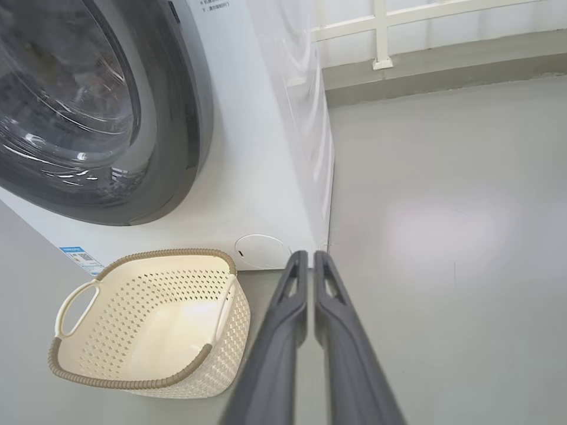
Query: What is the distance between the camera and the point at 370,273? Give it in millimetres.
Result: 511
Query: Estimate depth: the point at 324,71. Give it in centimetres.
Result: 109.8
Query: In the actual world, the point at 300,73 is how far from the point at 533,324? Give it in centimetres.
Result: 49.5
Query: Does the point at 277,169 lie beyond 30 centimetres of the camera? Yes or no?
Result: yes
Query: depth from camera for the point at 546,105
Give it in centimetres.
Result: 72.9
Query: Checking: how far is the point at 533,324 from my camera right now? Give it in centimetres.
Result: 36.8
